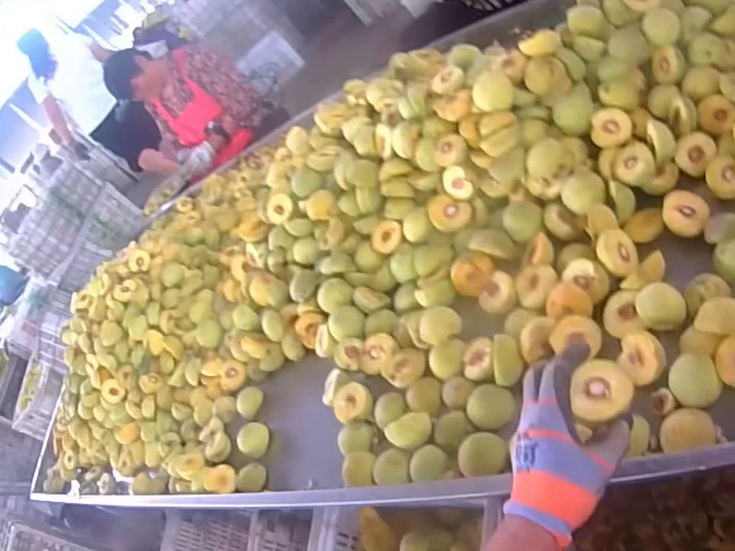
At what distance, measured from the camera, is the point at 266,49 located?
12.692 feet

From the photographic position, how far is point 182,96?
2.24 metres

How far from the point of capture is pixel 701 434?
48.3 centimetres

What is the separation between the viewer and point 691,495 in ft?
2.32

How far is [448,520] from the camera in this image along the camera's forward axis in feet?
2.95

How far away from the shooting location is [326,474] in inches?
34.96

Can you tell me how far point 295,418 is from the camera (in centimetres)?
100.1

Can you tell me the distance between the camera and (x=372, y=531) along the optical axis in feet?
3.04

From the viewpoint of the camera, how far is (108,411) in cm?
135.4

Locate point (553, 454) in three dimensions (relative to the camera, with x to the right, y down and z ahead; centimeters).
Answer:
(13.6, 13.2, 39.0)
